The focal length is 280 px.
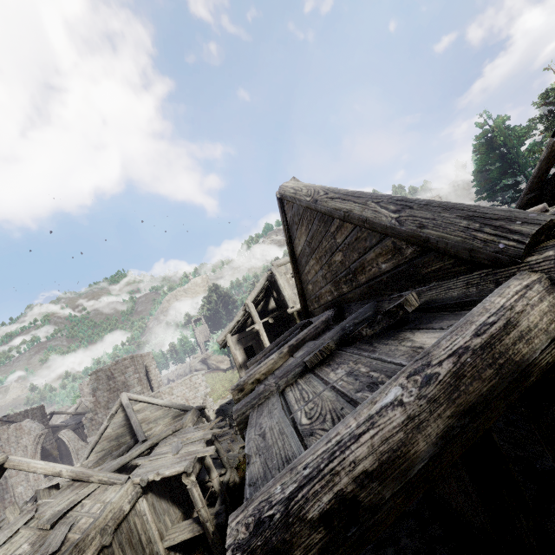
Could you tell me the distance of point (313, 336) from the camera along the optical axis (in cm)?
537

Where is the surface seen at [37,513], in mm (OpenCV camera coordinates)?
(-8074, 7957, 9344)

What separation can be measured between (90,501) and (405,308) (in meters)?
14.0

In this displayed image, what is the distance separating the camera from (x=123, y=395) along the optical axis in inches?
802

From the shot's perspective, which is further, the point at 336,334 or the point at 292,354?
the point at 292,354

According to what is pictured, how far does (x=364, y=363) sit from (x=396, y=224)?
1.36 m

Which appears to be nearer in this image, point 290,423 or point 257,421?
point 290,423

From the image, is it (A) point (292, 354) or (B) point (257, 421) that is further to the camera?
(A) point (292, 354)

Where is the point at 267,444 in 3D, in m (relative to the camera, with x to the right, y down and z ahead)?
(-0.07, 1.21, 2.02)

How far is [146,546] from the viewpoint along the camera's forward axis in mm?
10836

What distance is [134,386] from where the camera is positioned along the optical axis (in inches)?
1099

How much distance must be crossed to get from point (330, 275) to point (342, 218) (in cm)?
187

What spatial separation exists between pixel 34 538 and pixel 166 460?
4.72m

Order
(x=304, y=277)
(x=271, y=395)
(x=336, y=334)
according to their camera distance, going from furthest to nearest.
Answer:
(x=304, y=277) → (x=336, y=334) → (x=271, y=395)

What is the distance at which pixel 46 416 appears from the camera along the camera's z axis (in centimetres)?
3184

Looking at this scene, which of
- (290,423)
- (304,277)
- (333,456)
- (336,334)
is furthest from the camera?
(304,277)

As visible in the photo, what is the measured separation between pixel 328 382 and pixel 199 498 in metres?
13.0

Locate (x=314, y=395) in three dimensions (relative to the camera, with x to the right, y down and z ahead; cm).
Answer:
(33, 105, 246)

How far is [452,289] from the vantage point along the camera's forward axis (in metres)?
2.26

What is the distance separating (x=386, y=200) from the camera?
9.70 feet

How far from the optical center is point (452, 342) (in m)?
1.46

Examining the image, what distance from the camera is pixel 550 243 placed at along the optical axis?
159cm

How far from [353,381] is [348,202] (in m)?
2.26
